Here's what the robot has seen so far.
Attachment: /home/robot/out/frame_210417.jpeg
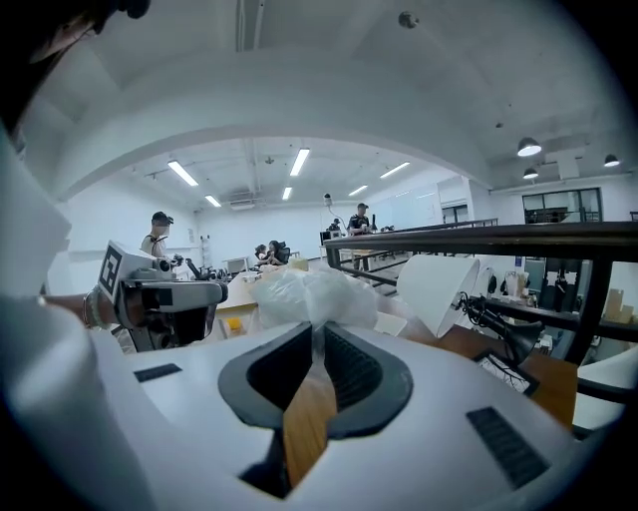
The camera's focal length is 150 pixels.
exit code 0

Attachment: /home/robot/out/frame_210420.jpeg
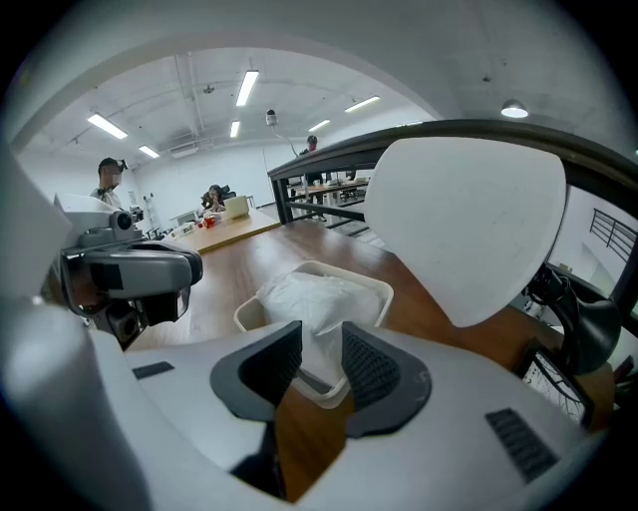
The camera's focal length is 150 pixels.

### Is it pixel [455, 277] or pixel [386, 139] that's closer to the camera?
The nearer one is pixel [455, 277].

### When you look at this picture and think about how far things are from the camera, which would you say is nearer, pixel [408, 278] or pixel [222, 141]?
Pretty sure it's pixel [408, 278].

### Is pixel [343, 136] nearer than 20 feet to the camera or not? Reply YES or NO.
YES

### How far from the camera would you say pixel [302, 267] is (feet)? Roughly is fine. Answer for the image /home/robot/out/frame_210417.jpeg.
Maybe 4 feet.

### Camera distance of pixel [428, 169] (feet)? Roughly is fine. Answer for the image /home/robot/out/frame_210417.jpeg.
Roughly 12 feet.

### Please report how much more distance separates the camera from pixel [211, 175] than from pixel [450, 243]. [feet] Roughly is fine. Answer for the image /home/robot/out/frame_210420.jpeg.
About 13 feet further away.

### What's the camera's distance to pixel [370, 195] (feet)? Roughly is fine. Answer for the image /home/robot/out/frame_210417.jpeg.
I'd say 18 feet.

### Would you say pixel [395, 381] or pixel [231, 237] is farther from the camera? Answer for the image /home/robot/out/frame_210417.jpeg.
Pixel [231, 237], I'd say.

